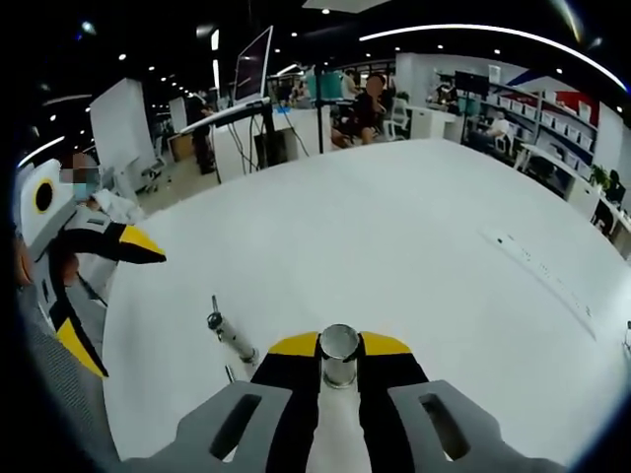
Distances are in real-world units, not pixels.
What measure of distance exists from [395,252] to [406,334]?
0.345 ft

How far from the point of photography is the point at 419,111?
2.697m

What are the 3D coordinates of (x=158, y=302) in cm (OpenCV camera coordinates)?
(-21.6, 7.8, 19.0)

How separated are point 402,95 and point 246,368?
478.5cm

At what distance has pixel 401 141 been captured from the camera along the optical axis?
2.223ft

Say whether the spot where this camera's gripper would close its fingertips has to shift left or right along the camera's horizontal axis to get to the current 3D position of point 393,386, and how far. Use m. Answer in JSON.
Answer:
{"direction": "right", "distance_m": 0.019}

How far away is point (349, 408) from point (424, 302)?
123 millimetres

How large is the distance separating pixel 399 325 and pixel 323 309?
7.2 centimetres

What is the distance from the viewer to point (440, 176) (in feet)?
1.377

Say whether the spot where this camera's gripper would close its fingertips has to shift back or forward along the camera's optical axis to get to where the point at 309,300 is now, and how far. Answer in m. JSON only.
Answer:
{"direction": "forward", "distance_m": 0.073}

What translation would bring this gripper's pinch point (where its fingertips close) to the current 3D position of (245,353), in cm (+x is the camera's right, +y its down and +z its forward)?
(-7.1, 2.9, 1.6)

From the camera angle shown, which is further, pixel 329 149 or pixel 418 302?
pixel 329 149

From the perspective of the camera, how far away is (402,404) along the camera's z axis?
0.045 meters

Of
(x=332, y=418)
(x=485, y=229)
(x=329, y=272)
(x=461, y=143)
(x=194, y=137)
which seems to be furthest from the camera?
(x=461, y=143)

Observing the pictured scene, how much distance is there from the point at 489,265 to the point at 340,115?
2.623 m

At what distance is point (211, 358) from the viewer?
5.76 inches

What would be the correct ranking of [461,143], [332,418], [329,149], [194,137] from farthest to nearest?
1. [461,143]
2. [194,137]
3. [329,149]
4. [332,418]

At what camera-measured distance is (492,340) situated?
0.138 meters

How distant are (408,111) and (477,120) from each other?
5.675 ft

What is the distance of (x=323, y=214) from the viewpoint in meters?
0.312

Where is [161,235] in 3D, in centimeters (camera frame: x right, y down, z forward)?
(-31.8, -1.1, 30.2)

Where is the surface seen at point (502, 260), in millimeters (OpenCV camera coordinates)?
(239, 27, 214)

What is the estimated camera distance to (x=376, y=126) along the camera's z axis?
6.925 ft

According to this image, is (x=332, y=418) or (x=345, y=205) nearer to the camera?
(x=332, y=418)

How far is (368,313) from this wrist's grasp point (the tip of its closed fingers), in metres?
0.066

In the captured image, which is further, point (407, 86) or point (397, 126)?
point (407, 86)

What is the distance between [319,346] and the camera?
95 millimetres
